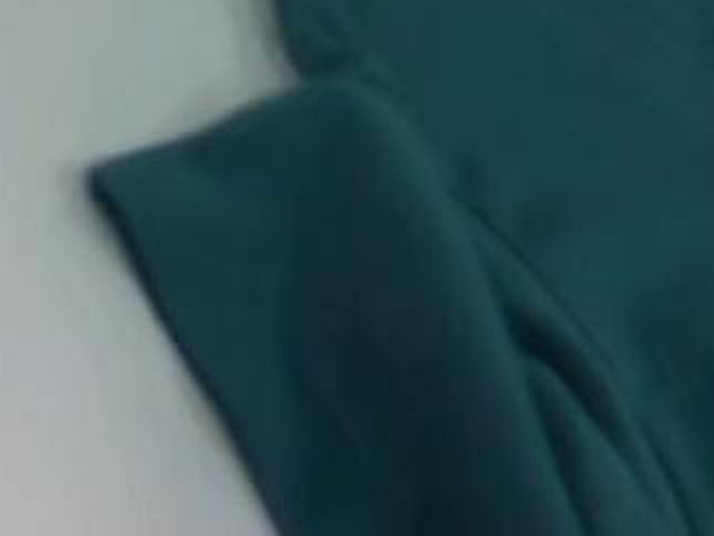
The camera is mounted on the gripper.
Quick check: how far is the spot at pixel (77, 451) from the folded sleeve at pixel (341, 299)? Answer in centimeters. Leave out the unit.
6.6

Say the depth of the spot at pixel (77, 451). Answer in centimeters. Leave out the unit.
23.6

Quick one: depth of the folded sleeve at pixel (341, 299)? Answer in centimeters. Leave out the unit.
27.6

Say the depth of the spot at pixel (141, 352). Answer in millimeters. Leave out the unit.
255

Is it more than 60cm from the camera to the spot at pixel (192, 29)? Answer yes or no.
No.

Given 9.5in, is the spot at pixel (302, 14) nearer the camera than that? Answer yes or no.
No.

